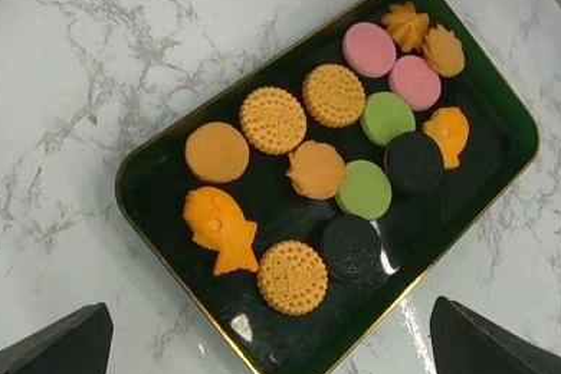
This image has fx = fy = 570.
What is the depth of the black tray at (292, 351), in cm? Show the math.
Physical size: about 18.2 cm
Edge pixels: (254, 72), (421, 275)
Apparent size = sqrt((421 - 254)^2 + (275 - 72)^2) = 263 px
Distance = focal length * physical size / apparent size = 570 * 18.2 / 263 = 39.4 cm
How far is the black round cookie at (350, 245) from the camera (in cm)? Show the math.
Physical size: about 4.4 cm
Edge pixels: (350, 216), (350, 279)
Apparent size = 279 - 216 = 63 px
Distance = focal length * physical size / apparent size = 570 * 4.4 / 63 = 39.8 cm
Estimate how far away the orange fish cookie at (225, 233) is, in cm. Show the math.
Physical size: about 5.9 cm
Edge pixels: (197, 189), (248, 269)
Apparent size = sqrt((248 - 197)^2 + (269 - 189)^2) = 95 px
Distance = focal length * physical size / apparent size = 570 * 5.9 / 95 = 35.4 cm
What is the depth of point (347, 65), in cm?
42.9
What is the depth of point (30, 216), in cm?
33.2
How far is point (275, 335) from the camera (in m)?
0.365
